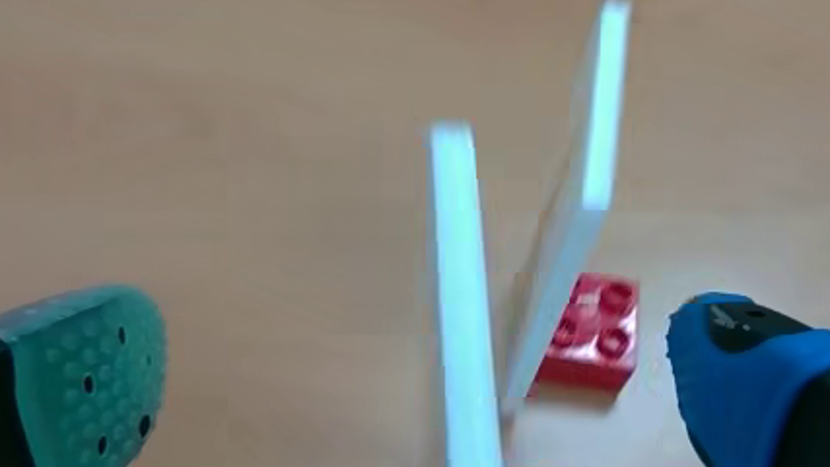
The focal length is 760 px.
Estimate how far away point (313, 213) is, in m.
0.28
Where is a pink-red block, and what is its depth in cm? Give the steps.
Position in the image: (589, 353)
Endpoints: (583, 388), (599, 275)
Size in the image = √((599 − 583)² + (388 − 275)²) = 114 px
Physical size ≈ 3.9 cm
Depth = focal length × physical size / size in the image = 760 × 3.9 / 114 = 26.0 cm
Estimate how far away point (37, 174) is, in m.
0.28
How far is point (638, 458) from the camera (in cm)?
24.2
